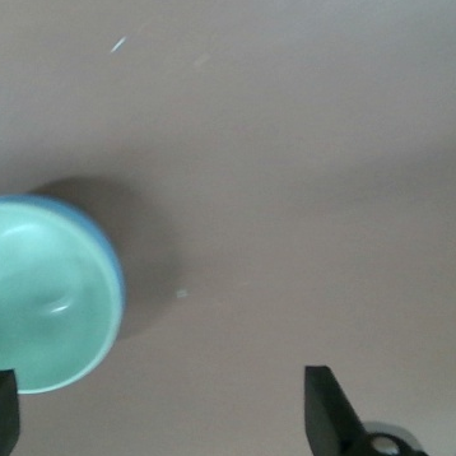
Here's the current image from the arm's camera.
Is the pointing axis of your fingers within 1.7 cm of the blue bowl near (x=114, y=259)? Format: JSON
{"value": false}
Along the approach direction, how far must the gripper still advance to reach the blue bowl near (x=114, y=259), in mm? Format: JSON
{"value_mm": 143}
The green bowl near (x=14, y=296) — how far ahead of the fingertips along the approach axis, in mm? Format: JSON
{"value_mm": 171}
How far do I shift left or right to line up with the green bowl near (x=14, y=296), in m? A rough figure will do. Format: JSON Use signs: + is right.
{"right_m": -0.11}
